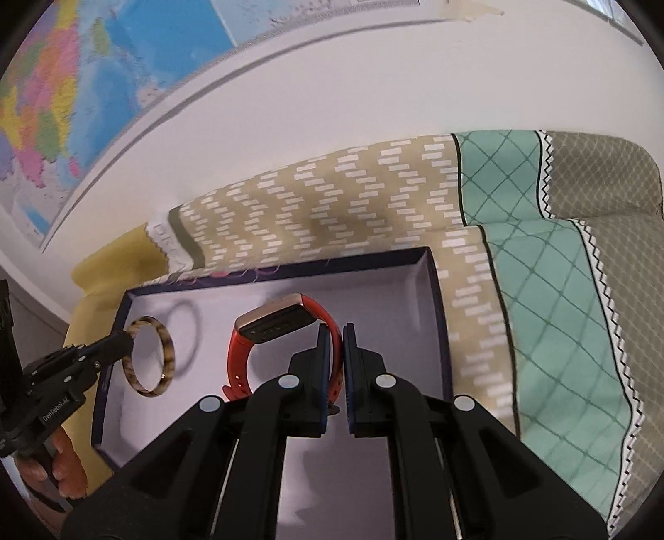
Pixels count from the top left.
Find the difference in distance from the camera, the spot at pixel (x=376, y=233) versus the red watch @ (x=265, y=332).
Approx. 3.8 inches
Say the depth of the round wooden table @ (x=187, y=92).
Not visible
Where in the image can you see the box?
(x=439, y=324)
